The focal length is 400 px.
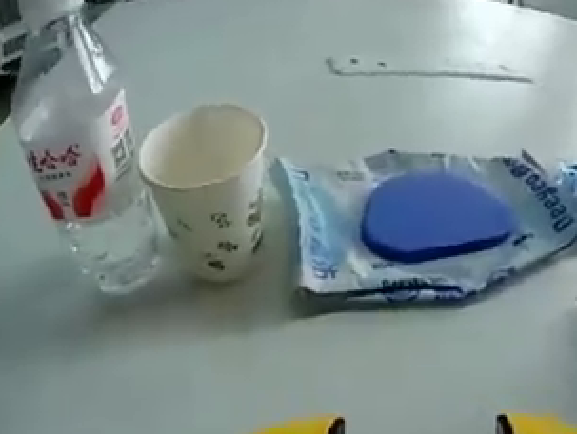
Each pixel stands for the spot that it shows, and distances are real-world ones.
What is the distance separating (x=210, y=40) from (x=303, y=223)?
1.434 feet

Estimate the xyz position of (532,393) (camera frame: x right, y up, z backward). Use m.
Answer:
(0.121, -0.093, -0.166)

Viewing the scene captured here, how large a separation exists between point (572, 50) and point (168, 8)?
33.71 inches

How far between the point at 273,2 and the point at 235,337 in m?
0.71

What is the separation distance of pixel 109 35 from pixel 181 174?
0.59m

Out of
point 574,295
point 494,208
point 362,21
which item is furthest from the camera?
point 362,21

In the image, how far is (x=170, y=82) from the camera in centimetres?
44.7

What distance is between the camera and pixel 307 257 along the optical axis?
0.718ft

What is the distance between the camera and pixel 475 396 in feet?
0.56

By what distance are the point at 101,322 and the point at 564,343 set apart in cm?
27.4

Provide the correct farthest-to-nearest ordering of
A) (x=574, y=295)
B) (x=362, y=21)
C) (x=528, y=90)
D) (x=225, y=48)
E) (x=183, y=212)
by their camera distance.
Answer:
(x=362, y=21) > (x=225, y=48) > (x=528, y=90) > (x=574, y=295) > (x=183, y=212)

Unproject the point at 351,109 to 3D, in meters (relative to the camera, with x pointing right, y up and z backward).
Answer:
(0.058, 0.106, -0.384)

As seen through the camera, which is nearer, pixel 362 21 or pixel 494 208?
pixel 494 208

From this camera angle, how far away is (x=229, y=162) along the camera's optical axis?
0.23 meters

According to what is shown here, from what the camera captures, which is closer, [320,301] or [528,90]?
[320,301]

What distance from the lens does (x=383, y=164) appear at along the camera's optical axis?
0.967 ft

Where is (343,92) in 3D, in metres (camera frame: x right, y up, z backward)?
(0.053, 0.132, -0.413)

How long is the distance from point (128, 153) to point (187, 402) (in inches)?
4.85

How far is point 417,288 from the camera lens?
215 mm

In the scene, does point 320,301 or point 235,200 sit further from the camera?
point 320,301

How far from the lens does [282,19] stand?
0.62 m

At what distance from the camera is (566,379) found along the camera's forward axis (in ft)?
0.55

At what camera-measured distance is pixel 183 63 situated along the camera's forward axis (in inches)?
19.33
